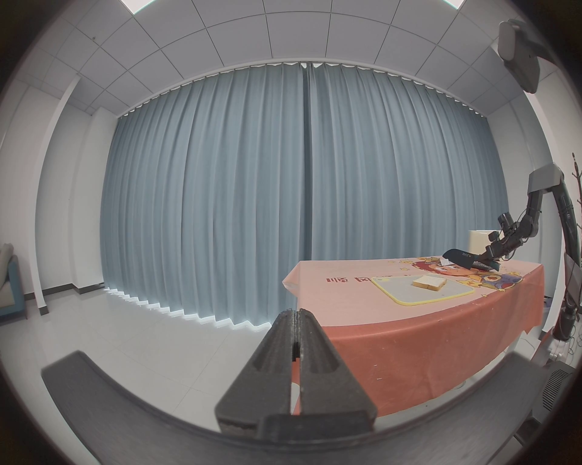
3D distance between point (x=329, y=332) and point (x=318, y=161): 127 cm
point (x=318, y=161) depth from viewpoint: 123 cm
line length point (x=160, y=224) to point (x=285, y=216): 130 cm
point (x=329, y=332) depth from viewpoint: 21 cm
